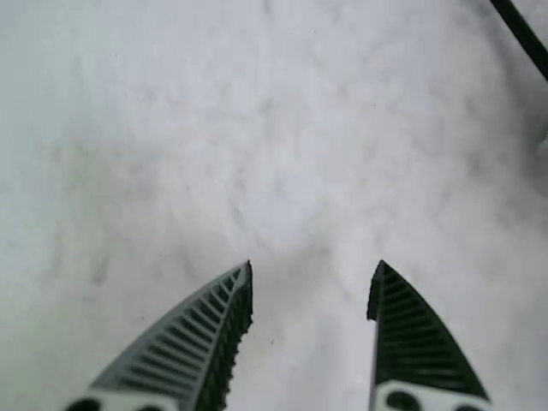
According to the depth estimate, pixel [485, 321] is 0.124 metres from the camera.
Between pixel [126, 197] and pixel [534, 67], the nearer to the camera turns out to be pixel [534, 67].
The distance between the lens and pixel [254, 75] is 0.145 metres.
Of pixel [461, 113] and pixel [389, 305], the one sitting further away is pixel [461, 113].
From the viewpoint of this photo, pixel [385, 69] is 0.136 metres away.
